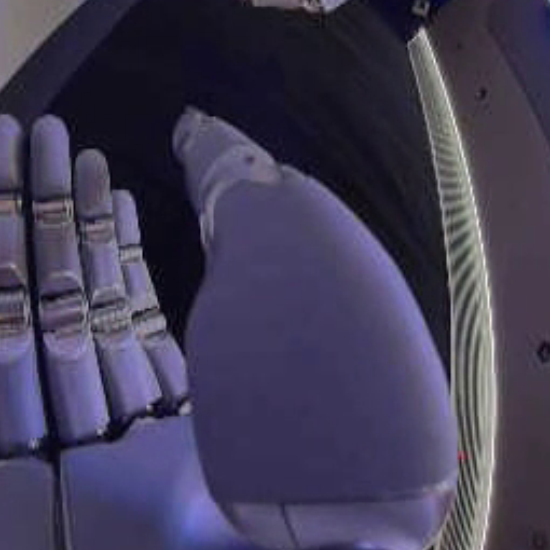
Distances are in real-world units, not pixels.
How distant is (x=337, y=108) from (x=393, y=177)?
1.502ft

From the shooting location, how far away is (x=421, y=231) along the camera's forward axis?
5.291 ft

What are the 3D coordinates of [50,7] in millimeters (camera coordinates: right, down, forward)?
(-160, -162, 134)

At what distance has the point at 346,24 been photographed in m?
1.627

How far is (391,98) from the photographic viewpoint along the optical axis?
176.6 centimetres

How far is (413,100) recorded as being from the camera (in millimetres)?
2066

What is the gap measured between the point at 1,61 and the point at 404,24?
316.4cm

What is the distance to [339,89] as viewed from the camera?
4.413 feet

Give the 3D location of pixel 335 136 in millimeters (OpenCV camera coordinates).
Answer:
(278, -475, 1221)

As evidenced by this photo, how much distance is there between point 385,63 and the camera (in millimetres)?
1868

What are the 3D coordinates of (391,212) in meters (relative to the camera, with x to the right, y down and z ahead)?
(0.590, -0.238, 1.411)

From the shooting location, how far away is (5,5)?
90 millimetres

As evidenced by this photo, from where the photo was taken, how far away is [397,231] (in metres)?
1.421

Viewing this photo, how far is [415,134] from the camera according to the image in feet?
6.206
